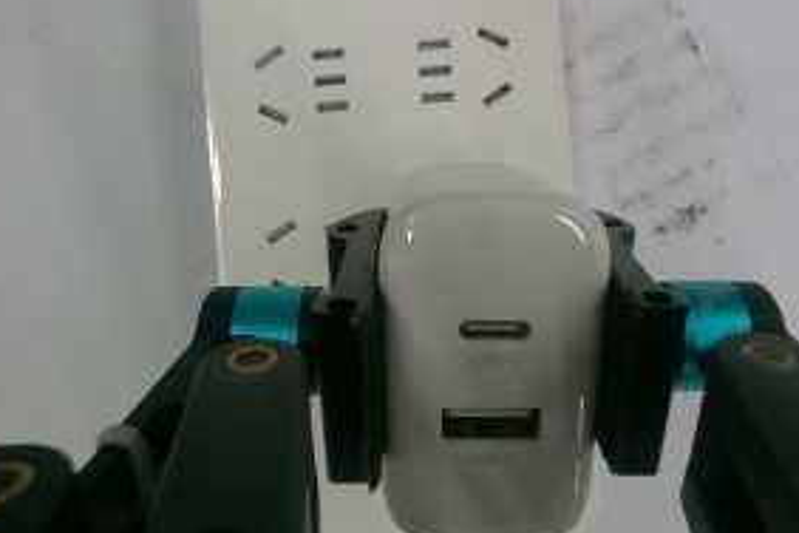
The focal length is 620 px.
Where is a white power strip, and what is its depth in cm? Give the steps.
Location: (386, 58)
Edges: (211, 122), (561, 96)
Apparent size = sqrt((561 - 211)^2 + (122 - 96)^2) = 351 px
Actual size ≈ 8.4 cm
Distance from the camera = focal length * actual size / apparent size = 620 * 8.4 / 351 = 14.8 cm
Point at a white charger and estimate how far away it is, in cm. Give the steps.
Location: (494, 250)
Edges: (386, 354), (596, 354)
Apparent size = 596 - 386 = 210 px
Actual size ≈ 3.1 cm
Distance from the camera = focal length * actual size / apparent size = 620 * 3.1 / 210 = 9.2 cm
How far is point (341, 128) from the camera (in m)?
0.146
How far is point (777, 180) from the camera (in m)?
0.174
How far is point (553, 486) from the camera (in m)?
0.095
